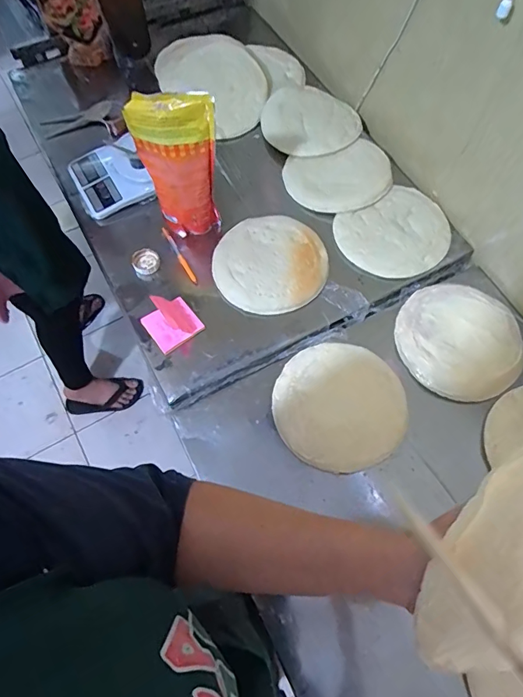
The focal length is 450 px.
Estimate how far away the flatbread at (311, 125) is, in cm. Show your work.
Opposite edges: (260, 121), (361, 121)
True size: about 20.4 cm
Size in pixels = 361 - 260 = 101 px
Depth = focal length * true size / size in pixels = 450 * 20.4 / 101 = 90.9 cm
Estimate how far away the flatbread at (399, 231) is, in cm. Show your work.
Opposite edges: (348, 260), (442, 211)
True size: about 19.0 cm
Size in pixels = sqrt((442 - 348)^2 + (260 - 211)^2) = 106 px
Depth = focal length * true size / size in pixels = 450 * 19.0 / 106 = 80.7 cm
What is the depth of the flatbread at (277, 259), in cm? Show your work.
Opposite edges: (211, 265), (328, 265)
True size: about 20.1 cm
Size in pixels = 328 - 211 = 117 px
Depth = focal length * true size / size in pixels = 450 * 20.1 / 117 = 77.3 cm
